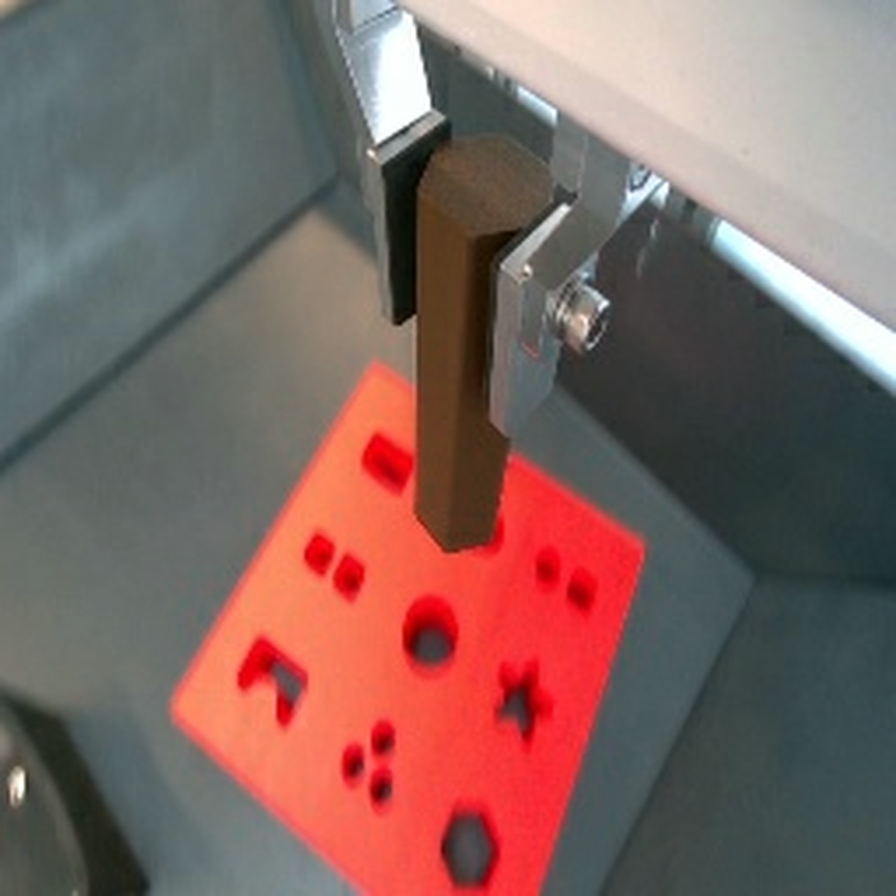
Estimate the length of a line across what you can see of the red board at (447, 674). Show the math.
Physical size ≈ 22.9 cm
Edges: (257, 557), (579, 756)
Size in the image = √((579 − 257)² + (756 − 557)²) = 379 px
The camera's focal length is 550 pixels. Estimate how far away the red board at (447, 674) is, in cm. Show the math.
Distance from the camera = focal length × physical size ÷ size in the image = 550 × 22.9 ÷ 379 = 33.2 cm
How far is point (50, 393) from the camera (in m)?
0.456
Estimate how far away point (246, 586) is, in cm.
36.5
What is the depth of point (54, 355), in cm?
45.6
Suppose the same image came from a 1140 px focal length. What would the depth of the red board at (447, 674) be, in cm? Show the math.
Distance from the camera = focal length × physical size ÷ size in the image = 1140 × 22.9 ÷ 379 = 68.9 cm
